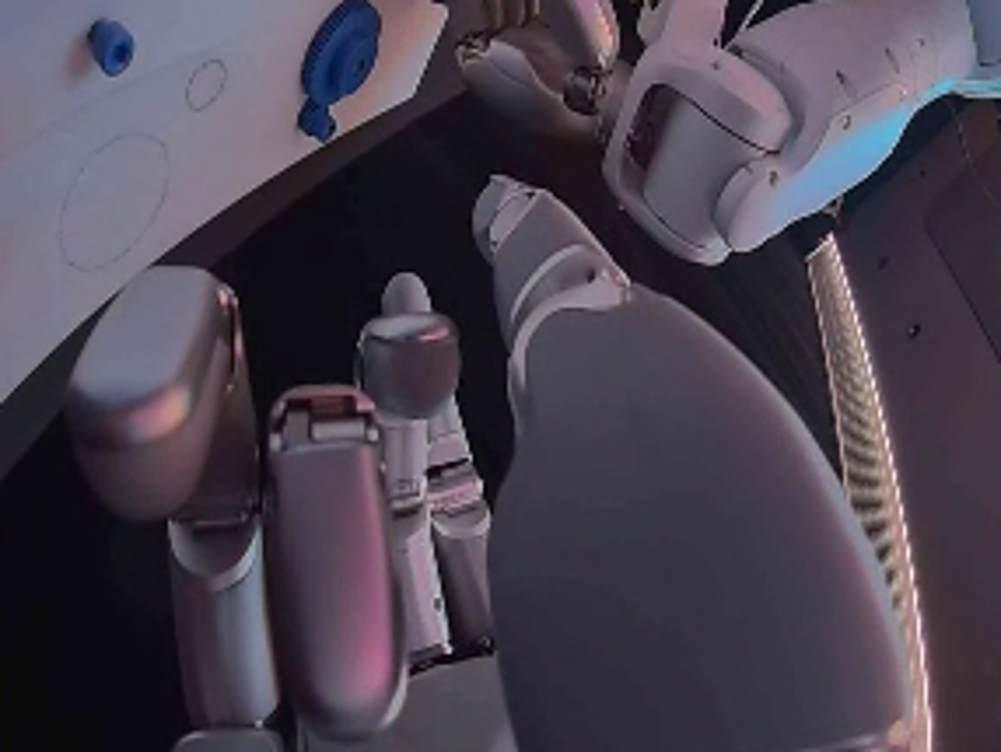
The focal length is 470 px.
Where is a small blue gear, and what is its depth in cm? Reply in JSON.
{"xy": [341, 54], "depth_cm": 24.6}
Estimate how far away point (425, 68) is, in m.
0.408
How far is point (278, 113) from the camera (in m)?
0.248
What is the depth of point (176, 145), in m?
0.182
